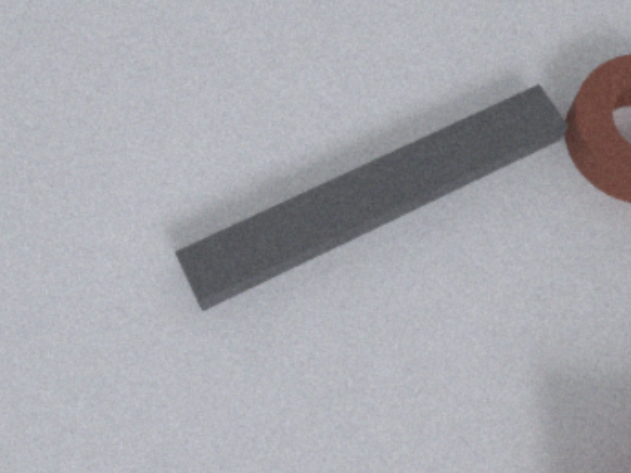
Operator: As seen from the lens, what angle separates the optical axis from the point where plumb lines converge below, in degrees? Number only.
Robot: 20
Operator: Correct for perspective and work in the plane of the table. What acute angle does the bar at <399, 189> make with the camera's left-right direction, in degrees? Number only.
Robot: 27
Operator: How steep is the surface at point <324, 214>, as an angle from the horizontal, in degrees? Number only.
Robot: 0
